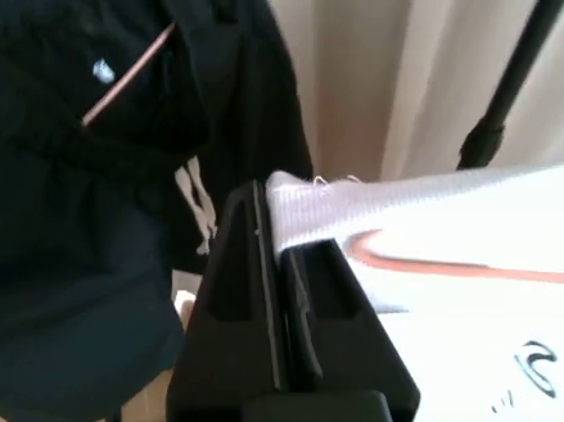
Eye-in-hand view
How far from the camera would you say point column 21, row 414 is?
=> 35.0cm
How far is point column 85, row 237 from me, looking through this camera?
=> 30.1cm
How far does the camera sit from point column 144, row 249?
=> 36.5cm
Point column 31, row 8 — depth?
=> 24.9cm
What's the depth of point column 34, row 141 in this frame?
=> 24.1cm
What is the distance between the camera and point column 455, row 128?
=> 81.1cm
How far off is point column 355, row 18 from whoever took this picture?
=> 59.5cm
